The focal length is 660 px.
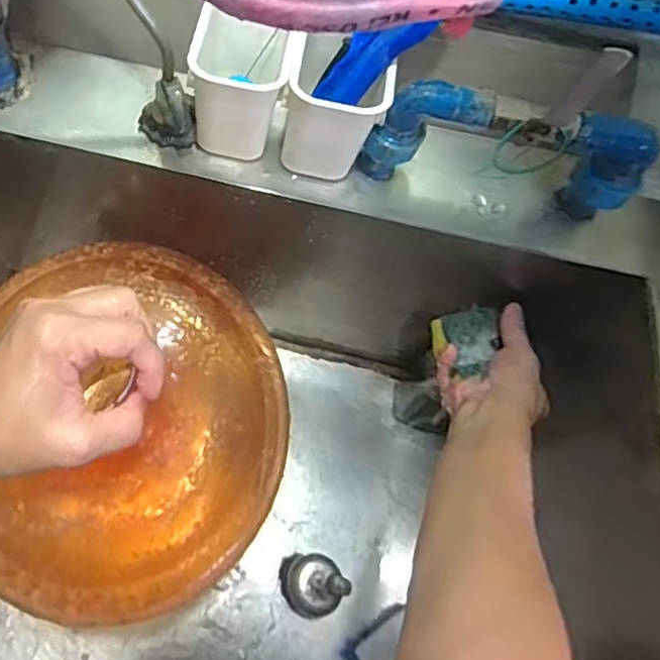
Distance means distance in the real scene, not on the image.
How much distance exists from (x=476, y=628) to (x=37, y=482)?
0.26m

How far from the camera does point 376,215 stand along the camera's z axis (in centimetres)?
55.3

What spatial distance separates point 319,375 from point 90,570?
0.49 m

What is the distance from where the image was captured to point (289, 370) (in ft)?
2.90

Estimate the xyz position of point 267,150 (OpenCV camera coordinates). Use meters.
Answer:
(-0.054, -0.151, 0.526)

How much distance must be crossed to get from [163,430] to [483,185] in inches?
12.69

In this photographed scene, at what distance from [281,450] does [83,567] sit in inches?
6.00

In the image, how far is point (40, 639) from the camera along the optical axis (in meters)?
0.77

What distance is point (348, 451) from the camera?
897 mm

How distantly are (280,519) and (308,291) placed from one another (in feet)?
0.90

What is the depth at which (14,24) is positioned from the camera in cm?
50.5

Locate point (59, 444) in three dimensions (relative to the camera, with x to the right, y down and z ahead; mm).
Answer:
(-131, 51, 316)

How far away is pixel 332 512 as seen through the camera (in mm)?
871

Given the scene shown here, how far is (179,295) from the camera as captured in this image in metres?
0.48

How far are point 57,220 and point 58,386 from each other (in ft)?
2.10

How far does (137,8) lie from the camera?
404 mm

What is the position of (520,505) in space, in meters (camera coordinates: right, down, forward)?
(0.116, 0.102, 0.498)

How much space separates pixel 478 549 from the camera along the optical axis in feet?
1.47
